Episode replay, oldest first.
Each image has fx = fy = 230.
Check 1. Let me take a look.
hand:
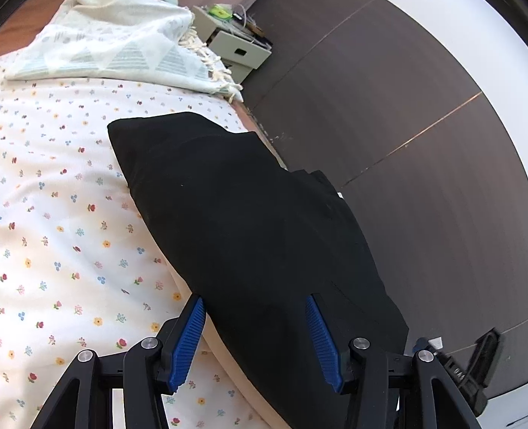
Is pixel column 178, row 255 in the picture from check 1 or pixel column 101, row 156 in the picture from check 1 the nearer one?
Pixel column 178, row 255 in the picture from check 1.
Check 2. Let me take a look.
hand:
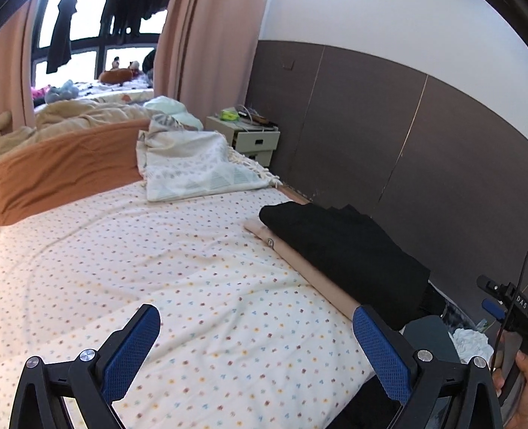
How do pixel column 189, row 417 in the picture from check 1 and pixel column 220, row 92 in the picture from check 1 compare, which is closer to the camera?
Pixel column 189, row 417 in the picture from check 1.
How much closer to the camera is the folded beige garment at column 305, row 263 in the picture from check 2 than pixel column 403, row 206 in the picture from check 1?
48.7 centimeters.
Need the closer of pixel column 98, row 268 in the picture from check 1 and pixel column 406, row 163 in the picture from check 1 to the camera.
Pixel column 98, row 268 in the picture from check 1.
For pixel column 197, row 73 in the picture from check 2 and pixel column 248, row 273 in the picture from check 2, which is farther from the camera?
Pixel column 197, row 73 in the picture from check 2.
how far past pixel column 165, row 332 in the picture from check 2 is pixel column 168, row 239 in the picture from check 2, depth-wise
18.5 centimeters.
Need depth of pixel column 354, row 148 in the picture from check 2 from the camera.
137.8 centimeters.
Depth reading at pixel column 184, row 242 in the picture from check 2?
50.5 centimeters.
